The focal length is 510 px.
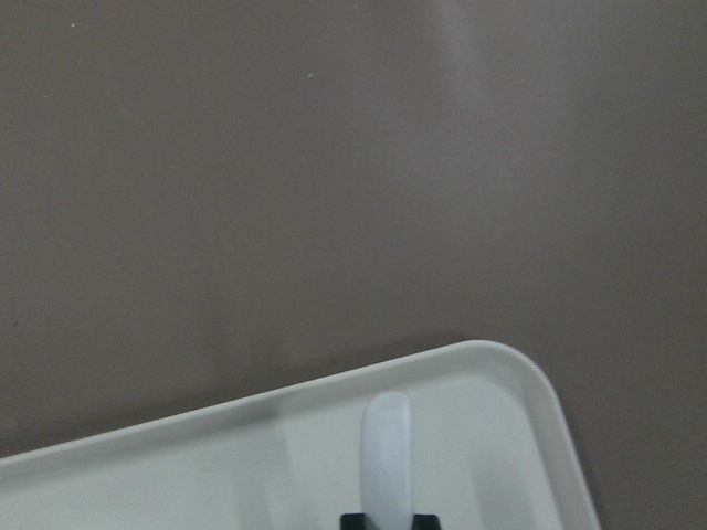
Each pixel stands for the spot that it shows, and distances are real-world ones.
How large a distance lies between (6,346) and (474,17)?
283mm

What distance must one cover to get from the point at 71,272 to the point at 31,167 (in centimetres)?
5.6

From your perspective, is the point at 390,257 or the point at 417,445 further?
the point at 390,257

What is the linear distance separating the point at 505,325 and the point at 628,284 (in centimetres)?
6.7

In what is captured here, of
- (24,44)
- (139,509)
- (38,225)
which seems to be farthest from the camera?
(24,44)

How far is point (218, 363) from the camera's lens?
0.217m

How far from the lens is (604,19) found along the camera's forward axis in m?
0.297

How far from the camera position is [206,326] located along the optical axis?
22.2 cm

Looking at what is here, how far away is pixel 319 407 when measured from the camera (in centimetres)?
21.4

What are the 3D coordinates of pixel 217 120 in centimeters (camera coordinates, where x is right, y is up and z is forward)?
(-6.7, 7.2, 25.2)

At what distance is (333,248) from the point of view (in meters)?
0.238

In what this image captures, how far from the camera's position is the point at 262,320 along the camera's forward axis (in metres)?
0.225

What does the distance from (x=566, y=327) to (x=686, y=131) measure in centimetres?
13.7

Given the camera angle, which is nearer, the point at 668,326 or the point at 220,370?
the point at 220,370

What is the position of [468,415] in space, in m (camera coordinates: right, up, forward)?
(0.049, -0.063, 0.220)

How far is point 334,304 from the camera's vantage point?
230 millimetres

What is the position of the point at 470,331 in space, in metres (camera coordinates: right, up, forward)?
(0.052, -0.029, 0.233)

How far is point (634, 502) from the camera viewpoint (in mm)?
217

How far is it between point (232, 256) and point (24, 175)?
0.103 m

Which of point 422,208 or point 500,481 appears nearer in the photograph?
point 500,481

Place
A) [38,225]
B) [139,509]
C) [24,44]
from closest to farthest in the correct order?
[139,509]
[38,225]
[24,44]

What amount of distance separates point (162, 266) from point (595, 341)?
0.654ft

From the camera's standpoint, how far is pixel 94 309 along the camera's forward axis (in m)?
0.219
